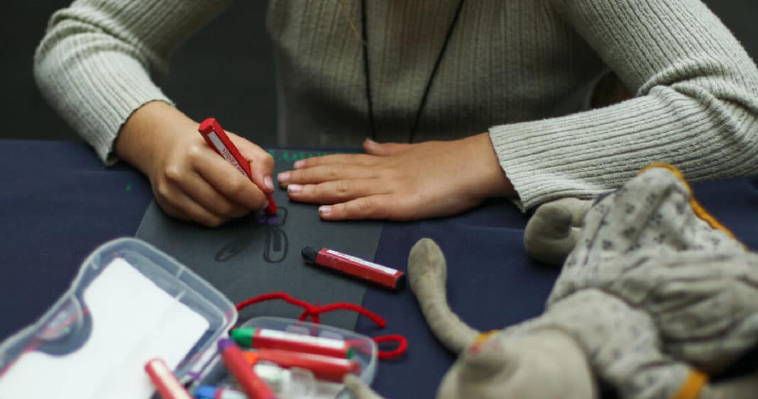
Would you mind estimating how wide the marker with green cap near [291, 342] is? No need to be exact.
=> around 1 centimetre
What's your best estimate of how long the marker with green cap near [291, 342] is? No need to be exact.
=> around 8 centimetres
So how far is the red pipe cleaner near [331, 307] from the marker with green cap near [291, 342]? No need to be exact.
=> around 6 centimetres
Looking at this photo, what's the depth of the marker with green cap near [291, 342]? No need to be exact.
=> around 62 centimetres
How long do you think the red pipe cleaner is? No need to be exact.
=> around 13 centimetres
